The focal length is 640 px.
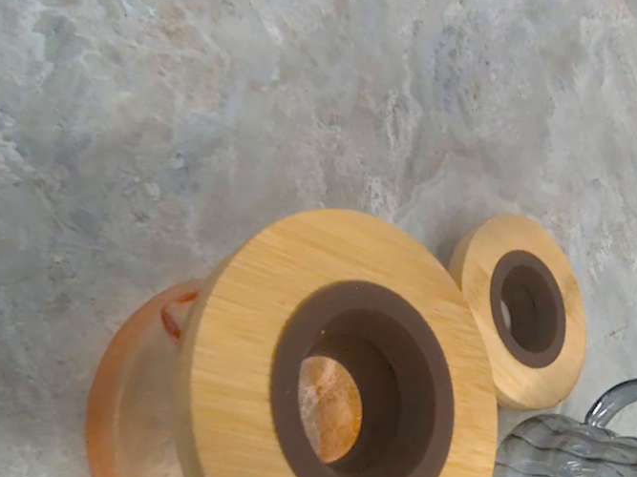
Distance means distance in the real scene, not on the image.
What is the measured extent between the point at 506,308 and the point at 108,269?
0.218m

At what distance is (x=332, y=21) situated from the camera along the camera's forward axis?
0.347 metres

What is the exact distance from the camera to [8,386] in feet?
0.721

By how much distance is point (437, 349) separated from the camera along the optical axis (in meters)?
0.188

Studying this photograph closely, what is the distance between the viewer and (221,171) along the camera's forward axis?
286mm

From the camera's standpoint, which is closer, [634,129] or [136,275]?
[136,275]

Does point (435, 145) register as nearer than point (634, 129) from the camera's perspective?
Yes

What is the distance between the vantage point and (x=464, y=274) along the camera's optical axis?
31.0cm

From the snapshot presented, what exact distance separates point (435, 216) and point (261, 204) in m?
0.105

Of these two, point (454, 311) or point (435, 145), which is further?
point (435, 145)

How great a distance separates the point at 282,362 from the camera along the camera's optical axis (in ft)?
0.521

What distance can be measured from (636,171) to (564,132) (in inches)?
3.51

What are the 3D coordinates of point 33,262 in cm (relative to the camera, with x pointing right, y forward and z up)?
(-9.6, 23.6, -1.0)

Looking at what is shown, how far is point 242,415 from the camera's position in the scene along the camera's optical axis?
14.9 centimetres

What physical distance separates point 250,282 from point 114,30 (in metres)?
0.158

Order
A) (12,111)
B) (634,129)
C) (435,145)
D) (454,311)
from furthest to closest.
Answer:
1. (634,129)
2. (435,145)
3. (12,111)
4. (454,311)

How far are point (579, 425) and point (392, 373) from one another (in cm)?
16.7

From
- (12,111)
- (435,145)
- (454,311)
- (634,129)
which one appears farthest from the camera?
(634,129)

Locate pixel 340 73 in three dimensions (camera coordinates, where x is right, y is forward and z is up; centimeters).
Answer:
(1.4, 34.0, 7.6)

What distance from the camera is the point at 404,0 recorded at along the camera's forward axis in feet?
1.255

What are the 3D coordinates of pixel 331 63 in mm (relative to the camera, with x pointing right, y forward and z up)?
(9, 339, 81)

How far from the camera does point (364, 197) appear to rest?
32.6 cm

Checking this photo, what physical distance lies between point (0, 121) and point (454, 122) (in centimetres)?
23.3
